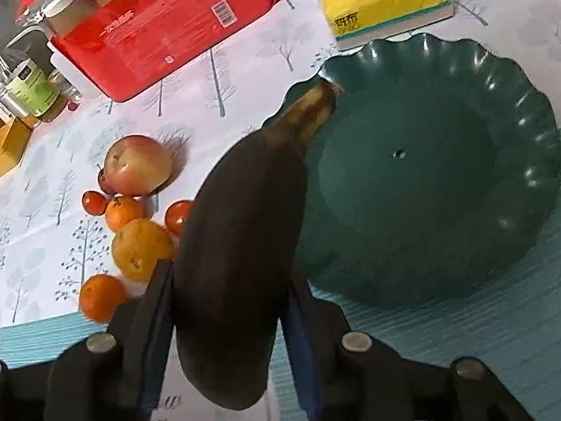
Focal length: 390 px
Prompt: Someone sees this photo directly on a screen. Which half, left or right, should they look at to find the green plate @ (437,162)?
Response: Right.

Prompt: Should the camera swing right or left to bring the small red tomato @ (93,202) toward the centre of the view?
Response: Left.

